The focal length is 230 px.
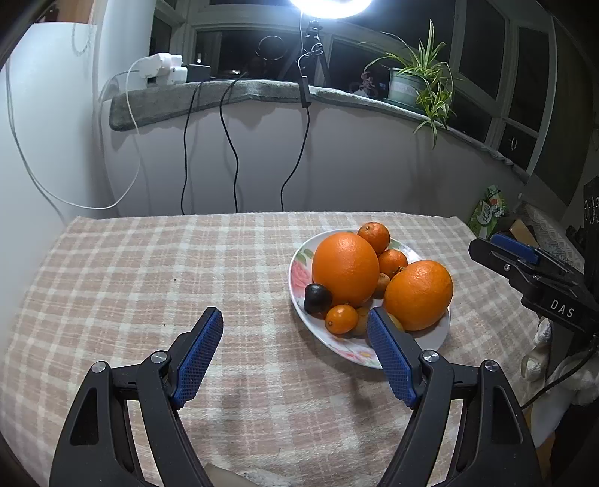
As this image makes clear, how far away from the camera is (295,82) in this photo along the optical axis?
14.84 inches

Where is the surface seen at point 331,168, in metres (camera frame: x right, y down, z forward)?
(0.087, -0.189, 0.515)

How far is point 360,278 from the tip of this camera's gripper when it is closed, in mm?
83

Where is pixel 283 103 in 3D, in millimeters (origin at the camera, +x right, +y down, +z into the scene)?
(-24, -290, 395)

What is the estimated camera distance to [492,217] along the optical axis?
1.994 ft

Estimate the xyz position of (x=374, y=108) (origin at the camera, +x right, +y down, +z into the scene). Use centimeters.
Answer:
(17.7, -31.2, 42.1)

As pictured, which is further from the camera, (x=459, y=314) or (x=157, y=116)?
(x=157, y=116)

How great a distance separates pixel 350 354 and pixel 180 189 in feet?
1.607

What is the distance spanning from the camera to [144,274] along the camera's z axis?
0.225 metres

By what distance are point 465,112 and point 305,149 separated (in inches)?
63.86

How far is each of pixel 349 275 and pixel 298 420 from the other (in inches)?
4.98

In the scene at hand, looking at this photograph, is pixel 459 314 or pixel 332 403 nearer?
pixel 332 403

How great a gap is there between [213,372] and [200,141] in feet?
1.411

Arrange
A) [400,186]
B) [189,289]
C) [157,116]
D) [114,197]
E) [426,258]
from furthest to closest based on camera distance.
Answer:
[400,186] → [114,197] → [157,116] → [426,258] → [189,289]

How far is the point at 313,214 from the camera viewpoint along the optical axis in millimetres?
361

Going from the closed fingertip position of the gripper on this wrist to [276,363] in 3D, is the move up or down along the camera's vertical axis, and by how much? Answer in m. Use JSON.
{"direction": "down", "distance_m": 0.062}

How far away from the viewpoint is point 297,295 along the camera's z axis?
0.652ft

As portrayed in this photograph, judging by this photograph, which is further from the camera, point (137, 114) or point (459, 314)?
point (137, 114)

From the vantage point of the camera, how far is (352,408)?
0.489 ft

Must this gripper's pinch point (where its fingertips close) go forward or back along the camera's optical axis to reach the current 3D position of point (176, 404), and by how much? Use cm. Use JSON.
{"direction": "back", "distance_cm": 7.6}

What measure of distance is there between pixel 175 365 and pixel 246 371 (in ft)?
0.390

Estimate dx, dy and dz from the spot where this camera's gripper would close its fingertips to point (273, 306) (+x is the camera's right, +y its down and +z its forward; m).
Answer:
(-0.021, 0.022, 0.094)

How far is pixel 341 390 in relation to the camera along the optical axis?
0.161m

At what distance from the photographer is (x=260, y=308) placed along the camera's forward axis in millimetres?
220

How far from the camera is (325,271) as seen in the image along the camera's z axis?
19.9 cm

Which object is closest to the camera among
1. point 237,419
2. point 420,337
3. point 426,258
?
point 237,419

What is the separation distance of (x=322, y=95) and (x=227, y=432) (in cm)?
52.6
